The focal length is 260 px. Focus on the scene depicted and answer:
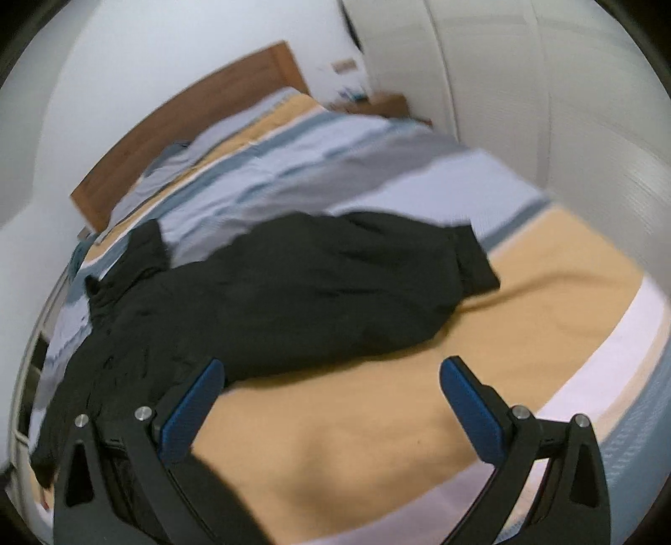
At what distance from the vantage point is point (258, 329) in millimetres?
221

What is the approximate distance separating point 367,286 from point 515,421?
0.539 feet

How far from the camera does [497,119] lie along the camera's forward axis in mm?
759

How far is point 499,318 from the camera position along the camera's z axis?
191mm

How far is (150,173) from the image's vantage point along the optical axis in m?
1.23

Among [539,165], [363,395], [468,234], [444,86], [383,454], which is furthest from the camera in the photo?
[444,86]

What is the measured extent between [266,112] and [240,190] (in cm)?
80.9

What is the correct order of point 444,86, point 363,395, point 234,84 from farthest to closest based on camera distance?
point 234,84 > point 444,86 > point 363,395

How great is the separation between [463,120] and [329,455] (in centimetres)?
136.6

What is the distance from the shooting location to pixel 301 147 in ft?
2.21

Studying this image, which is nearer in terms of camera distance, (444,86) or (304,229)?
(304,229)

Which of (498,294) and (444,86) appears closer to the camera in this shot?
(498,294)

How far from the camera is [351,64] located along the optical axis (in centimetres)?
129.8

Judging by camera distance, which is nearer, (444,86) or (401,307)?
(401,307)

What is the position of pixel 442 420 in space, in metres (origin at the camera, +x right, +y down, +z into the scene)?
(0.082, 0.103, 0.159)

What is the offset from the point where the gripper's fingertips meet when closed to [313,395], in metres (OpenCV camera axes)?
(-0.017, 0.062, 0.080)

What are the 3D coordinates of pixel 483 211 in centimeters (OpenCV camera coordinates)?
(19.3, -8.9, 27.9)

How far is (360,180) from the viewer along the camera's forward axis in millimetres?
416

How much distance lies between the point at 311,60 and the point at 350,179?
58.51 inches

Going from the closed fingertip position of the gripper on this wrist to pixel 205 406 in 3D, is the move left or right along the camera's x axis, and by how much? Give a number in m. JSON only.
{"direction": "left", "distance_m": 0.051}

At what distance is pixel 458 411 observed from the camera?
0.274 feet

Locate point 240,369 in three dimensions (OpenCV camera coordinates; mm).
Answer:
(-81, 78, 211)

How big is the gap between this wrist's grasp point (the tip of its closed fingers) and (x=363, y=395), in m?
0.09

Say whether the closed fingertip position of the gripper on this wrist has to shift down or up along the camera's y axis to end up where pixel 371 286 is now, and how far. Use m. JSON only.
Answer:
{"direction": "up", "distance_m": 0.033}

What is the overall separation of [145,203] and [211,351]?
1427mm

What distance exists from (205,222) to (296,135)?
0.48 m

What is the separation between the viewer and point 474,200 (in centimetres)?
29.7
